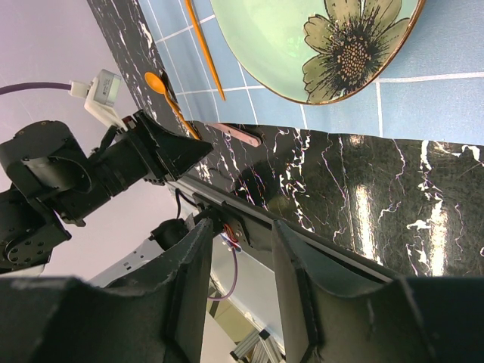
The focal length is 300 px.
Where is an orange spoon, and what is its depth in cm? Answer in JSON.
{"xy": [153, 81], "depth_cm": 53.3}
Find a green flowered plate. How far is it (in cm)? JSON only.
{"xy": [314, 52], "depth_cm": 23.9}
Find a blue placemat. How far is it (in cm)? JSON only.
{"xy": [427, 97], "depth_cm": 19.9}
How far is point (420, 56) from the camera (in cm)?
18.9
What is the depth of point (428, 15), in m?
0.17
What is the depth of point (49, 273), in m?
0.78
